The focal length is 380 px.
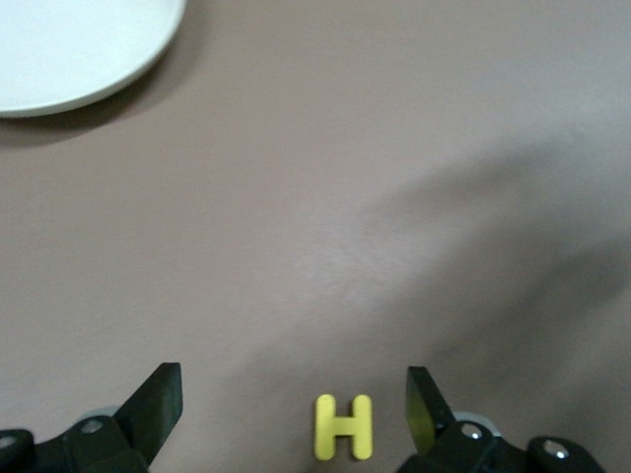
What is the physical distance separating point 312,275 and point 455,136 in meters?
0.157

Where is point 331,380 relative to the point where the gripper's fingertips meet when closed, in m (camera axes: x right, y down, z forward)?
(0.018, 0.017, 0.052)

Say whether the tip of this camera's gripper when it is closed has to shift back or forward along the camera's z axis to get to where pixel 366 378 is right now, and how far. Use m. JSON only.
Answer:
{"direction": "forward", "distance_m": 0.056}

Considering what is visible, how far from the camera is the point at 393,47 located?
0.306 meters

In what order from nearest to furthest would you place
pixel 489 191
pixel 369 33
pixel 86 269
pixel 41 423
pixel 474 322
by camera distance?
pixel 41 423
pixel 86 269
pixel 474 322
pixel 489 191
pixel 369 33

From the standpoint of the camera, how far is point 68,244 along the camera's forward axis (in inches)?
8.53

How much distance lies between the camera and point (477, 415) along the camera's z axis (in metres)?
0.223

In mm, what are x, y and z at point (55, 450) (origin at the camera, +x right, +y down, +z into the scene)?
(-70, 56, 101)

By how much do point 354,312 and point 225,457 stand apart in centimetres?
10.4

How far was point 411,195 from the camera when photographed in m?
0.265

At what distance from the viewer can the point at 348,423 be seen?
0.203 m

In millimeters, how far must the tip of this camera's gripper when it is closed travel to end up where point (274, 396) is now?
52

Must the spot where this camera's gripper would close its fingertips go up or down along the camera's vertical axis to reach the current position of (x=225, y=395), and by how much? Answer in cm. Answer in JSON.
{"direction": "down", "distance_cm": 2.1}

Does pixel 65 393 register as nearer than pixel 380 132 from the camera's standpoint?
Yes

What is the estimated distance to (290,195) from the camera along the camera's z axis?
0.250 m

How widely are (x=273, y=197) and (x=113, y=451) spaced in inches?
6.95

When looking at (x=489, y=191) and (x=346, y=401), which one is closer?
(x=346, y=401)

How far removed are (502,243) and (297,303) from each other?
149 mm

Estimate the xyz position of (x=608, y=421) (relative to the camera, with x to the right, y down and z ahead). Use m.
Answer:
(0.180, 0.112, 0.235)

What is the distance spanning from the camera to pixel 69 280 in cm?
21.1

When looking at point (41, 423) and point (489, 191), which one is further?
point (489, 191)

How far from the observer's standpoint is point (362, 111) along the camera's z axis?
281 millimetres

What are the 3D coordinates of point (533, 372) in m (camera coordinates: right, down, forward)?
(0.135, 0.083, 0.238)

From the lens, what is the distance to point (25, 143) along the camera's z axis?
231 millimetres

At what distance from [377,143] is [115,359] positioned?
0.700ft

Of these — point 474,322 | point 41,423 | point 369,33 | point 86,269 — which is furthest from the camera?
point 369,33

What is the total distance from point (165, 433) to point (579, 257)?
0.928 ft
